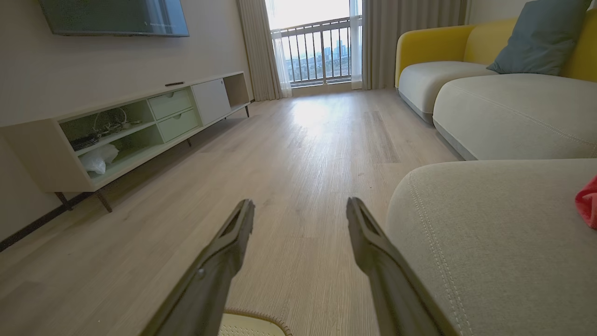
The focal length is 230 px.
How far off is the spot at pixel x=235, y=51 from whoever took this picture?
Estimated at 293.4 cm.
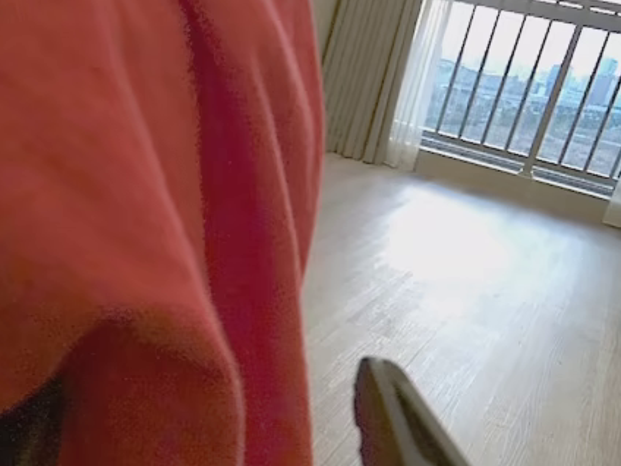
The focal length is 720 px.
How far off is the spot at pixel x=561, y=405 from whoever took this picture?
Estimated at 151.8 cm.
